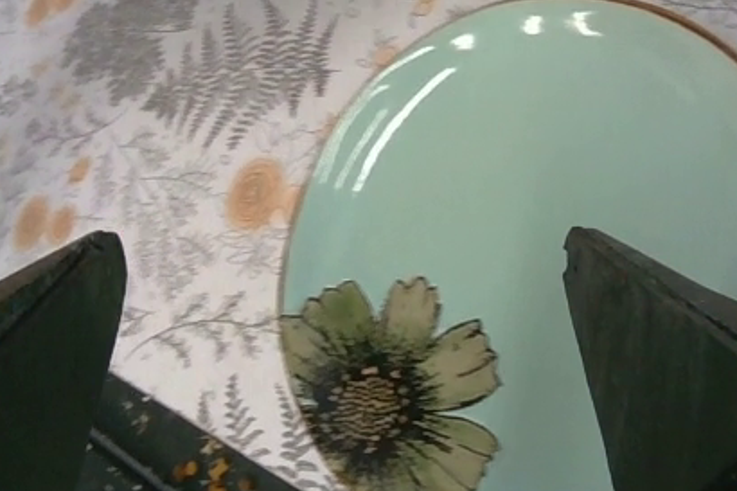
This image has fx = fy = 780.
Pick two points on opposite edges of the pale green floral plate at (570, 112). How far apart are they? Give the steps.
Actual span ≈ 19.3 cm
Edges: (353, 489), (726, 49)
Span in the image = √((726 − 353)² + (489 − 49)²) = 577 px
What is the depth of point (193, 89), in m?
0.475
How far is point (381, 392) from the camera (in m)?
0.290
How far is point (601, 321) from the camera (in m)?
0.128
